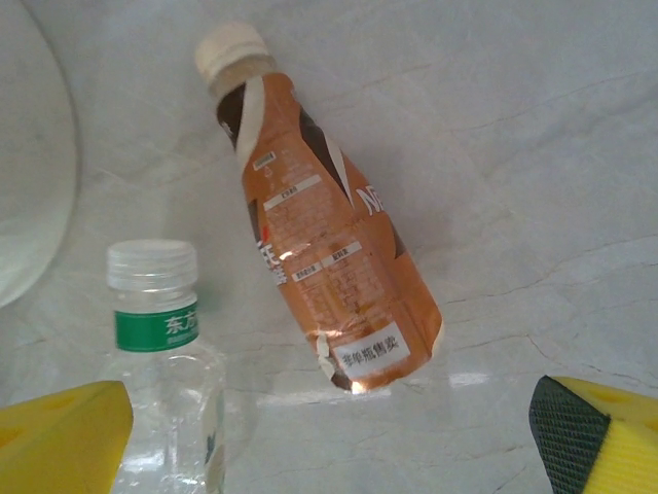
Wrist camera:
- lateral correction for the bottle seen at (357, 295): right
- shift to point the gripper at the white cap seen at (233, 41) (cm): left: 4 and up: 8
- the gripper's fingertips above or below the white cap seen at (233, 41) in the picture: below
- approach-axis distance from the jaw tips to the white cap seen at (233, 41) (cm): 13
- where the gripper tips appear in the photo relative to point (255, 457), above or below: above
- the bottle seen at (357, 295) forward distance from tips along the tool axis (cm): 6
